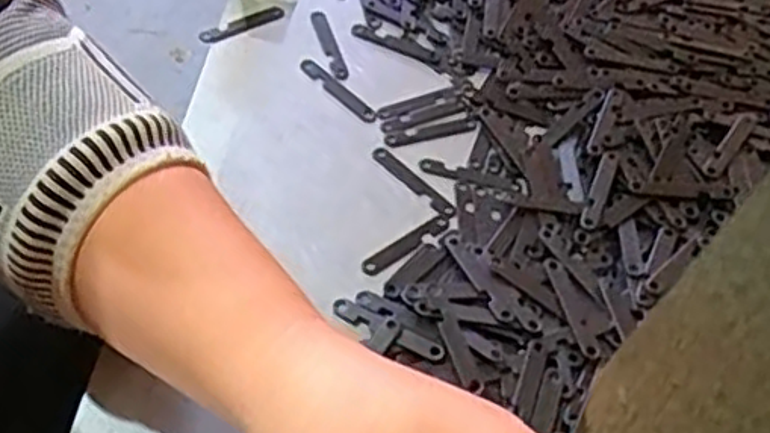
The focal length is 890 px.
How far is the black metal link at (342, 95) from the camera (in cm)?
46.7
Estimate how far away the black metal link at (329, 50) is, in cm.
48.9
